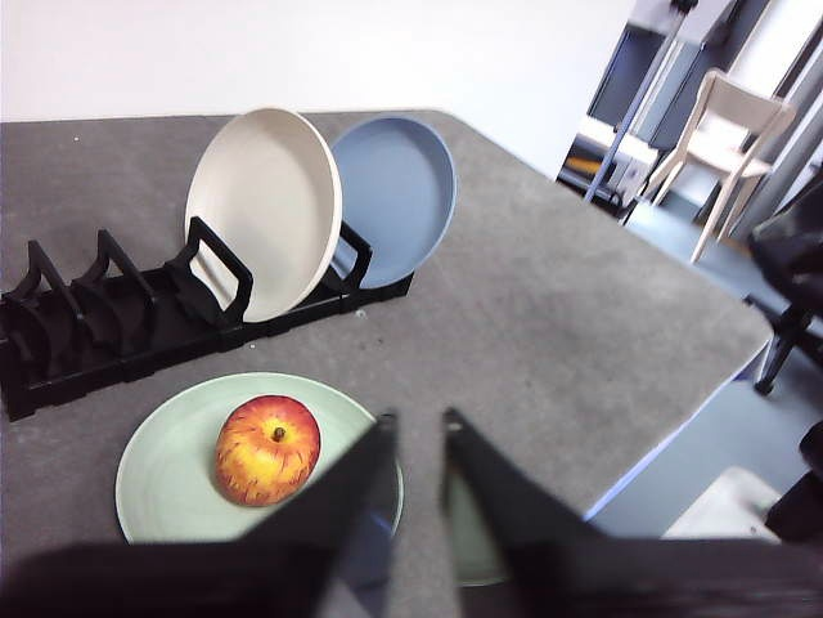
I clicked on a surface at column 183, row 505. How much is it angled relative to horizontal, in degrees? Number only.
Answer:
1
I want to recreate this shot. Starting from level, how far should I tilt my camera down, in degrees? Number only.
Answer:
37
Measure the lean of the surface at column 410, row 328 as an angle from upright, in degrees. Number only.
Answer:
90
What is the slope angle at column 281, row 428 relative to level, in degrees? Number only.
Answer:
7
